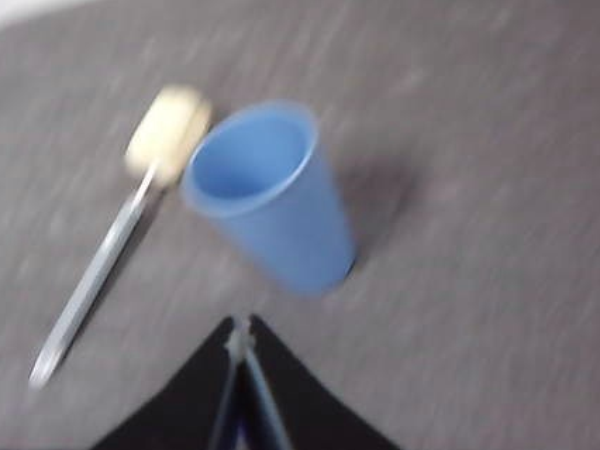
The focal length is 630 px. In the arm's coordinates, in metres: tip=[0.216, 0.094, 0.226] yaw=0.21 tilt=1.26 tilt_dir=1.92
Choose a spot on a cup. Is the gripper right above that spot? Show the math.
Cup: pixel (273, 198)
Spot straight below the gripper: below the image
Error right in the image ≈ -0.024 m
Error up in the image ≈ 0.166 m
Image right, in the arm's axes = (cos(yaw), sin(yaw)) = (cos(0.21), sin(0.21)) = (0.978, 0.208)
Image up, in the arm's axes = (-sin(yaw), cos(yaw)) = (-0.208, 0.978)
Move = error right × image right + error up × image up = -0.024 × (0.978, 0.208) + 0.166 × (-0.208, 0.978) = (-0.058, 0.157) m
New position = tip + move = (0.216, 0.094) + (-0.058, 0.157) = (0.158, 0.251) m
Distance to move = √((-0.058)² + 0.157²) = 0.167 m
Lined up (within 0.02 m)? 0.167 ≥ 0.02, so no
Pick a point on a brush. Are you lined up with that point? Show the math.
Brush: pixel (123, 227)
Spot straight below the gripper: below the image
Error right in the image ≈ -0.183 m
Error up in the image ≈ 0.297 m
Image right, in the arm's axes = (cos(yaw), sin(yaw)) = (cos(0.21), sin(0.21)) = (0.978, 0.208)
Image up, in the arm's axes = (-sin(yaw), cos(yaw)) = (-0.208, 0.978)
Move = error right × image right + error up × image up = -0.183 × (0.978, 0.208) + 0.297 × (-0.208, 0.978) = (-0.241, 0.252) m
New position = tip + move = (0.216, 0.094) + (-0.241, 0.252) = (-0.025, 0.346) m
Distance to move = √((-0.241)² + 0.252²) = 0.349 m
Lined up (within 0.02 m)? 0.349 ≥ 0.02, so no
